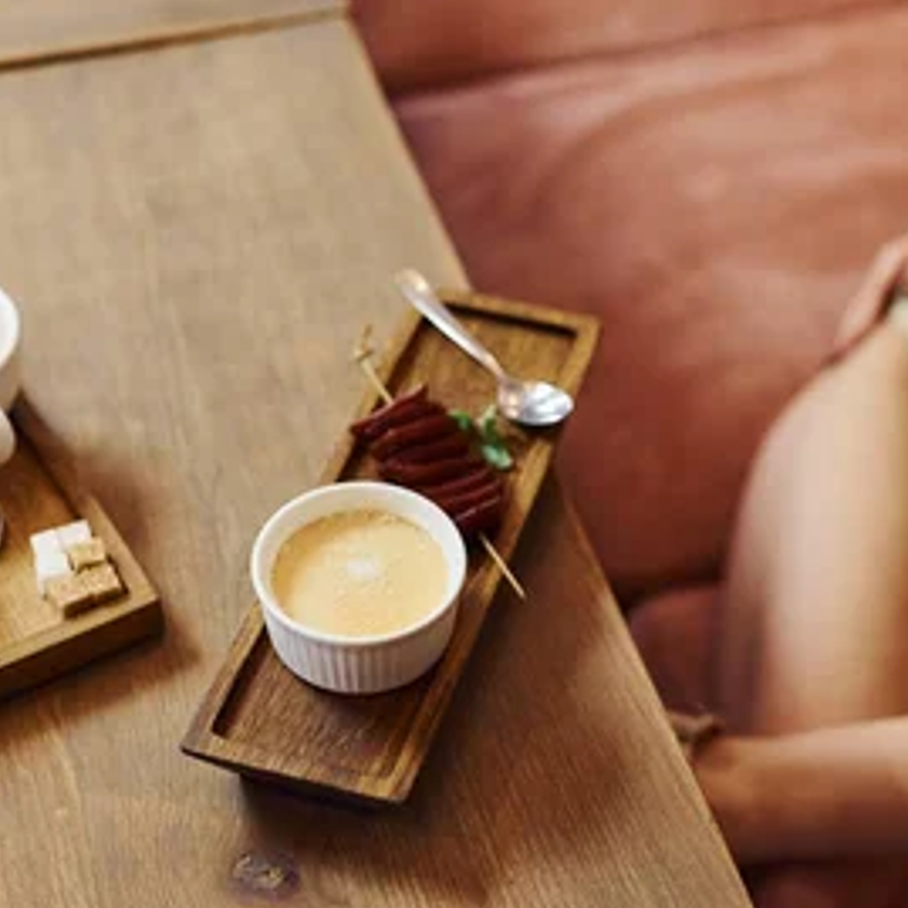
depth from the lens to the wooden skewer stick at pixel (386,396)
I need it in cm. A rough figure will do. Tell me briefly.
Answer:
About 93 centimeters.
